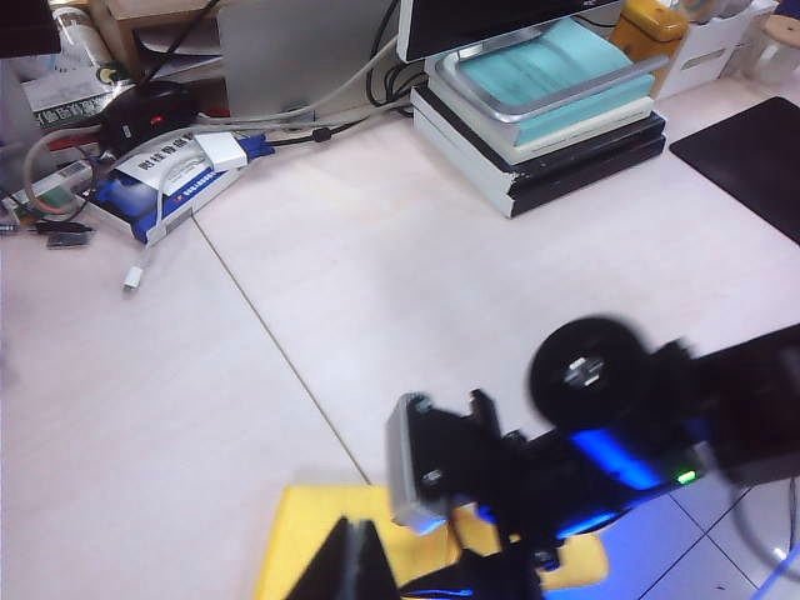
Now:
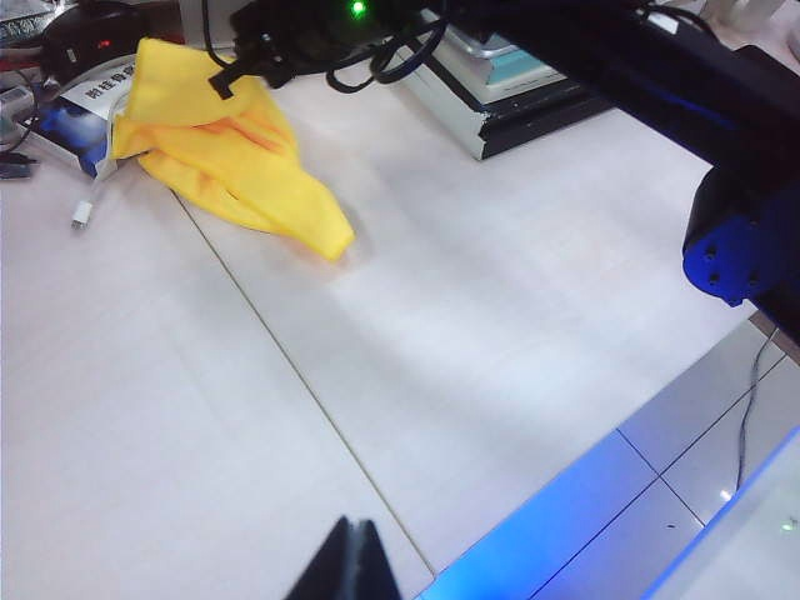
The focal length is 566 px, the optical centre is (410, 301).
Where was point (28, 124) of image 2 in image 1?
[85, 195]
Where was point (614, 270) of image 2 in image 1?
[646, 324]
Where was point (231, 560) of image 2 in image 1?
out of view
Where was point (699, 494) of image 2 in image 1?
[749, 554]
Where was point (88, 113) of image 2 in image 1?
[140, 183]
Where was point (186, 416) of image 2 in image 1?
[226, 473]
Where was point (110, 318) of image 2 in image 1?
[156, 376]
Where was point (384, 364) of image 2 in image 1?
hidden
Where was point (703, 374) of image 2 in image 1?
hidden
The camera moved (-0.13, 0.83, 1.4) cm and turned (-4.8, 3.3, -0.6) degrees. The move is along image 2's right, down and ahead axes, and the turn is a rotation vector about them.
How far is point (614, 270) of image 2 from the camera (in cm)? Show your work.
In image 1: (646, 324)
Lens distortion: small
Corrected for the turn = (646, 324) rotated by (4.8, -3.3, 0.6) degrees = (609, 279)
Shift in y = 279 - 270 = 9 px, too small to triangulate
Depth by eye ≈ 61.8 cm
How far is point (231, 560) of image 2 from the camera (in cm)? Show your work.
In image 1: out of view, so can't triangulate
Depth by eye ≈ 39.9 cm
